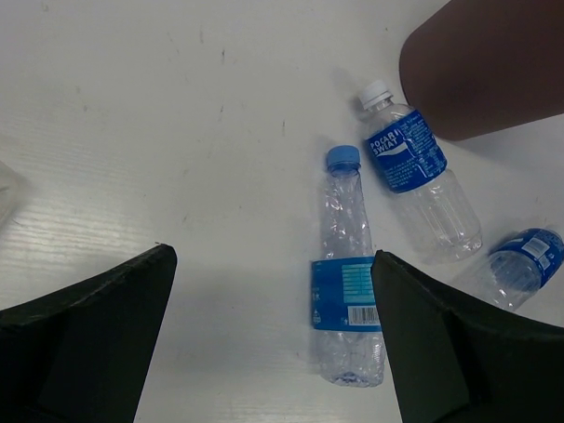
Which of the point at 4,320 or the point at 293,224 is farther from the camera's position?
the point at 293,224

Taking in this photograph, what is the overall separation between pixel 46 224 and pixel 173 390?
16.0 cm

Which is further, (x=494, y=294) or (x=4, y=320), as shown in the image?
(x=494, y=294)

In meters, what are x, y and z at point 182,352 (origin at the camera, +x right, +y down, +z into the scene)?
(-0.080, 0.115, 0.295)

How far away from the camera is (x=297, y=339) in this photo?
1.122 feet

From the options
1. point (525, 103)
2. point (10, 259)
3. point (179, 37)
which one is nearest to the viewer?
point (10, 259)

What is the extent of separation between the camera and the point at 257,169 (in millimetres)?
346

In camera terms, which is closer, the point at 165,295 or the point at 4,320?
the point at 4,320

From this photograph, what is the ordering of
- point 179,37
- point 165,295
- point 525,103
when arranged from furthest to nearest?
point 525,103
point 179,37
point 165,295

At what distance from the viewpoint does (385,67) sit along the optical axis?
1.440ft

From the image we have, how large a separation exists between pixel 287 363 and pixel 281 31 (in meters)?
0.330

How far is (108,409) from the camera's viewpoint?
3.84 inches

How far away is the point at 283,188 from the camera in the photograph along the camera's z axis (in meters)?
0.356

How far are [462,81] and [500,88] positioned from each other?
39 mm

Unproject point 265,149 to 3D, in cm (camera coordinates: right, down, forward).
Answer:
(-1.6, -6.0, 35.3)

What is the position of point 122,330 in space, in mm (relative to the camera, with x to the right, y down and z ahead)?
(-46, 35, 105)

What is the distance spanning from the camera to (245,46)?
35.7 cm

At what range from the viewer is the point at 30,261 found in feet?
0.846

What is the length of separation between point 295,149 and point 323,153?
33mm

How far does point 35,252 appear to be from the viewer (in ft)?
0.854

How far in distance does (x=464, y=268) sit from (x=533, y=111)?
0.651ft

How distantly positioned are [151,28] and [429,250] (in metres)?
0.369

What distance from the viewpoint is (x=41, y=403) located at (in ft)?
0.236
